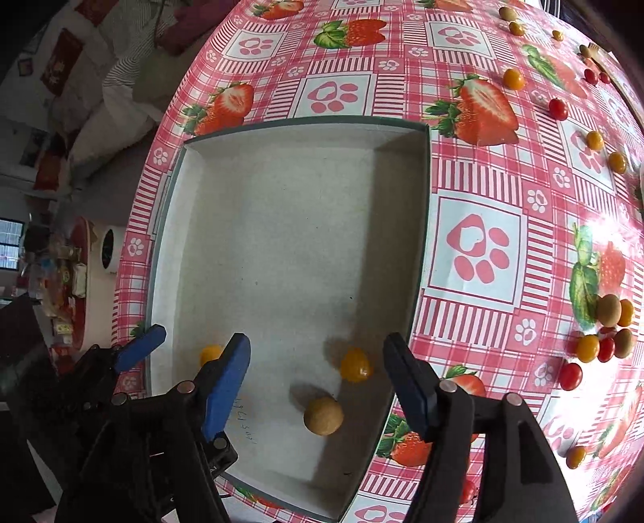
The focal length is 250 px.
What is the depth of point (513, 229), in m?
0.127
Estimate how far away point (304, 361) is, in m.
0.167
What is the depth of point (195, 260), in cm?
20.9
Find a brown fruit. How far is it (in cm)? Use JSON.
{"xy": [323, 416], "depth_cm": 13.8}
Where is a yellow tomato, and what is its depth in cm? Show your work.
Location: (356, 367)
Edge pixels: (340, 365), (371, 365)
Apparent size = 371 - 340 = 31 px
Actual size ≈ 2.0 cm
Distance from the camera = focal length * actual size / apparent size = 250 * 2.0 / 31 = 16.1 cm
